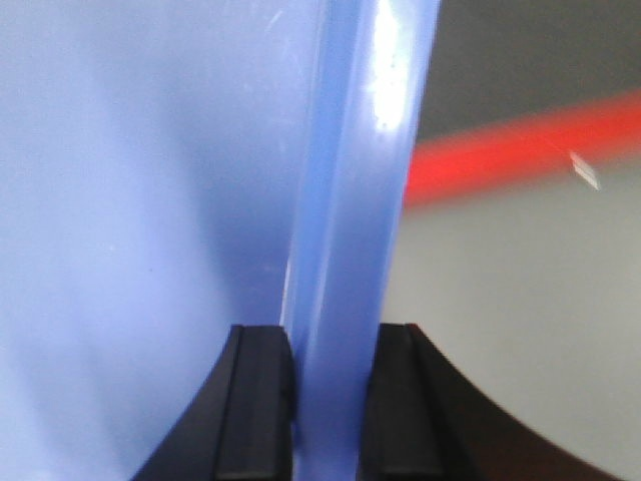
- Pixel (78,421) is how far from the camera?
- About 21.6 cm from the camera.
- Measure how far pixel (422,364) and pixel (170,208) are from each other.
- It comes to 13.9 cm.
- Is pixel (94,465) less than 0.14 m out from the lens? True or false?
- False
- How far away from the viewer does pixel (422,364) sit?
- The camera is 9.2 cm from pixel (422,364).
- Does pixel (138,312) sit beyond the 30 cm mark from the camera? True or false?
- False
